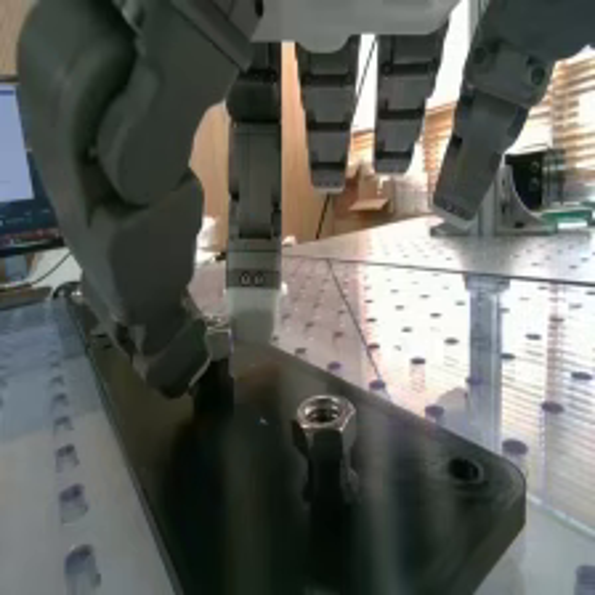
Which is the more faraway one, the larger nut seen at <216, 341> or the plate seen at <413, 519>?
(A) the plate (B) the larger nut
B
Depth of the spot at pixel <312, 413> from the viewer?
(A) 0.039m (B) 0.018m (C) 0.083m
C
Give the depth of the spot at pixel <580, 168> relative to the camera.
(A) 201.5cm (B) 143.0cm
A
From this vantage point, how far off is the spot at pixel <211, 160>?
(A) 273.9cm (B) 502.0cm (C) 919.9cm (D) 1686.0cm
A
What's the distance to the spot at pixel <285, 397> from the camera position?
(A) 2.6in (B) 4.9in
B
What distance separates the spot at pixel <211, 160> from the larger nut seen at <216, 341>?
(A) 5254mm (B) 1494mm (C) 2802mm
C
